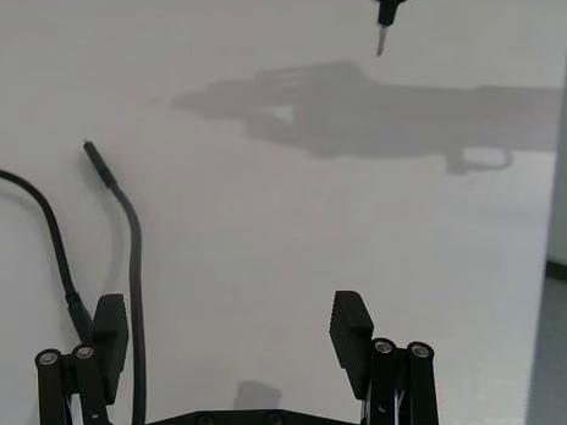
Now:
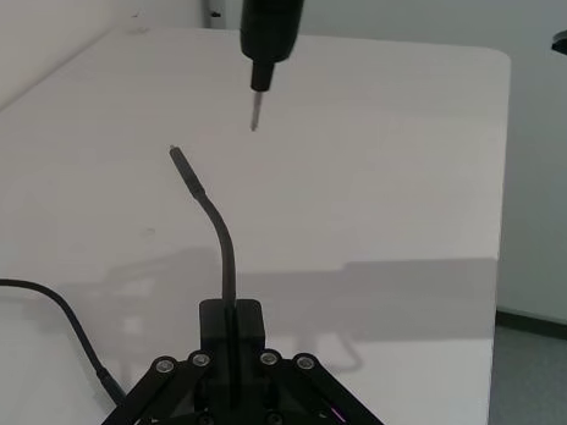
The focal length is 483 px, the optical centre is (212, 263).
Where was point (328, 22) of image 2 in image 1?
out of view
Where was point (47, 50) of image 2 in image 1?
out of view
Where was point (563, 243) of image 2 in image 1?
out of view
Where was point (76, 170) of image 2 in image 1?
[65, 46]
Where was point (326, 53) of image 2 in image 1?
out of view
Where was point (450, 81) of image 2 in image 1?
out of view
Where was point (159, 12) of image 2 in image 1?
out of view
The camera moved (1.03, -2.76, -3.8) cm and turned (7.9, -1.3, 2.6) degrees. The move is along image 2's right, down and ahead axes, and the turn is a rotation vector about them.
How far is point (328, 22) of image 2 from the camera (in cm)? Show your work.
Match in image 1: out of view, so can't triangulate
Estimated depth ≈ 83.8 cm
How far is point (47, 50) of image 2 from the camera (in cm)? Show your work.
Match in image 1: out of view, so can't triangulate
Estimated depth ≈ 60.6 cm
